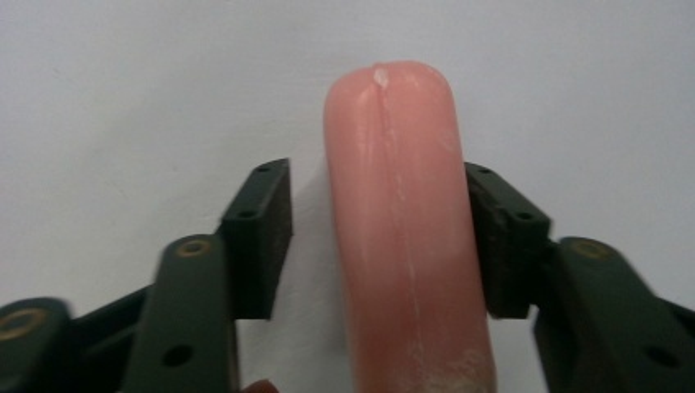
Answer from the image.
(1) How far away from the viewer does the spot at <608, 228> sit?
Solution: Approx. 12.9 centimeters.
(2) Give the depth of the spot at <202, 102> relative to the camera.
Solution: Approx. 12.8 centimeters.
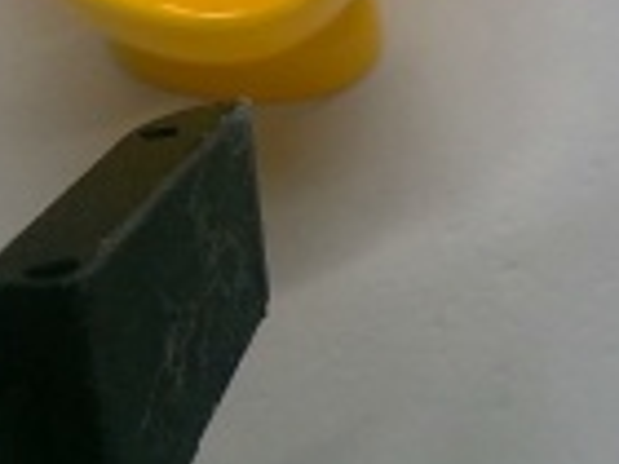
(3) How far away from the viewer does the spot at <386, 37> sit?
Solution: Approx. 18.7 centimeters.
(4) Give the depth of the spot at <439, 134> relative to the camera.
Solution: Approx. 17.7 centimeters.
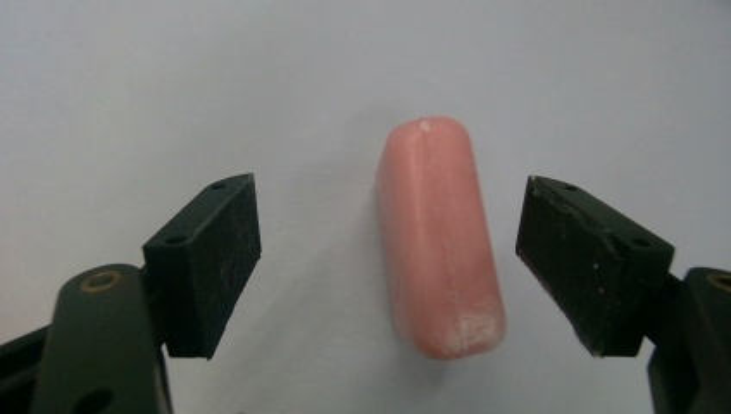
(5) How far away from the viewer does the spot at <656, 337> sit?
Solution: Approx. 7.1 centimeters.
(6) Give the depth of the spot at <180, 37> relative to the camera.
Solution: Approx. 18.6 centimeters.
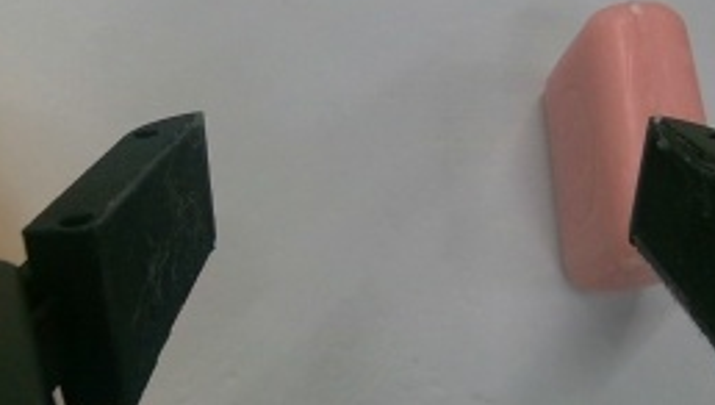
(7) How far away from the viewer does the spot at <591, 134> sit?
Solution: Approx. 16.4 centimeters.
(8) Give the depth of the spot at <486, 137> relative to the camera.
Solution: Approx. 20.8 centimeters.
